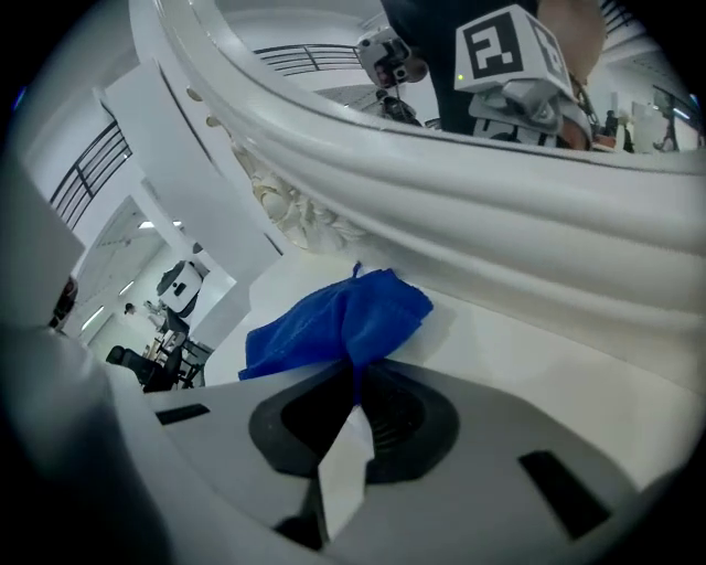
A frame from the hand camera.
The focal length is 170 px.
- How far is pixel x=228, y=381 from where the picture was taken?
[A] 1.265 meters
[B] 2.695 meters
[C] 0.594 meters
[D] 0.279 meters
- [D] 0.279 meters
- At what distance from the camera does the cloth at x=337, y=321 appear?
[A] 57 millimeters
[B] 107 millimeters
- [B] 107 millimeters
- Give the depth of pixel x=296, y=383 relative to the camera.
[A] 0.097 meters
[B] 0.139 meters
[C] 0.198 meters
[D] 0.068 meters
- [D] 0.068 meters
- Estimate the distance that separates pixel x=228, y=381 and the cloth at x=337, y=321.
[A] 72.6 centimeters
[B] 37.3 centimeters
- [B] 37.3 centimeters
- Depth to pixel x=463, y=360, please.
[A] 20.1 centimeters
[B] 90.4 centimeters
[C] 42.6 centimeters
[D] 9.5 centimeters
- [D] 9.5 centimeters
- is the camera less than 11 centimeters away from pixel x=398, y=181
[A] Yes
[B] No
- [A] Yes
